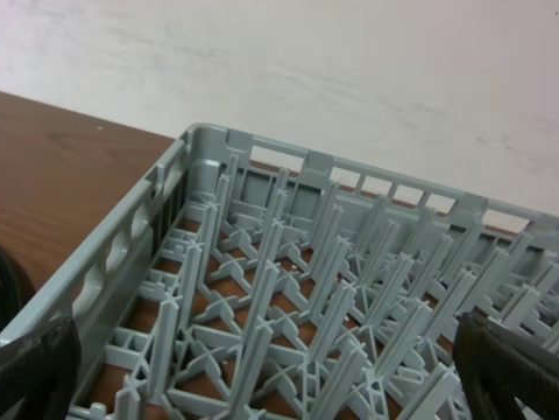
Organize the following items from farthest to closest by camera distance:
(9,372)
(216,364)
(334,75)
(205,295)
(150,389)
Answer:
1. (334,75)
2. (205,295)
3. (216,364)
4. (150,389)
5. (9,372)

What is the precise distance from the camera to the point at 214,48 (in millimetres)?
540

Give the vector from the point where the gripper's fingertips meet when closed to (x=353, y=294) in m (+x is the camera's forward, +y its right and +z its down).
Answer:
(0.157, 0.053, 0.021)

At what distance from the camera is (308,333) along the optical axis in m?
0.331

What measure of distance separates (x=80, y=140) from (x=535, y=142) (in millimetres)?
657

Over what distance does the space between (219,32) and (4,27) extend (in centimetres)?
33.2

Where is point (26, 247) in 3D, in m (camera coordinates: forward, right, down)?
(0.327, -0.227, 0.034)

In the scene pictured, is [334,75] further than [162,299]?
Yes

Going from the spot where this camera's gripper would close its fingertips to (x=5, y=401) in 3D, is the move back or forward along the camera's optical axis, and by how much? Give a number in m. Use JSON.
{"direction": "back", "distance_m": 0.027}

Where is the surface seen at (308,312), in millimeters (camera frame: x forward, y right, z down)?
(332, 25, 89)

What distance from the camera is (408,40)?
0.519m

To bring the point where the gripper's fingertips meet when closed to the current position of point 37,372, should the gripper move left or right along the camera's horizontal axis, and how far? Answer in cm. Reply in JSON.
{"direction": "left", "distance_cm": 4.6}

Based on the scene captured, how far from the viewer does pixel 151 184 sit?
0.285m

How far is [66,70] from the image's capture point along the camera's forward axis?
0.569 meters

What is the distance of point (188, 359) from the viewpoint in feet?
0.877

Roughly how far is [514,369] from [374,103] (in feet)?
1.734

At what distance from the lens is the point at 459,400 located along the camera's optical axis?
11.60 inches

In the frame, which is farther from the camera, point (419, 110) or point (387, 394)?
point (419, 110)

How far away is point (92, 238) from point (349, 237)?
1.007 ft

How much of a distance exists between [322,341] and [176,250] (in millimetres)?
157

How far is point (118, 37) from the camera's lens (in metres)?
0.541

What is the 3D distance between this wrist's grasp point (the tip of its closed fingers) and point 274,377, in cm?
18.1

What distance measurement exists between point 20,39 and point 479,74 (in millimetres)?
674

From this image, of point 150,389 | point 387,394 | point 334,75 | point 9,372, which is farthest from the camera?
point 334,75

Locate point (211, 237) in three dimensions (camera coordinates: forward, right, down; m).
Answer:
(0.300, -0.054, 0.022)

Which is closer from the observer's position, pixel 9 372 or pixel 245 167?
pixel 9 372

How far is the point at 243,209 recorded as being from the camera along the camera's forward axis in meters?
0.449
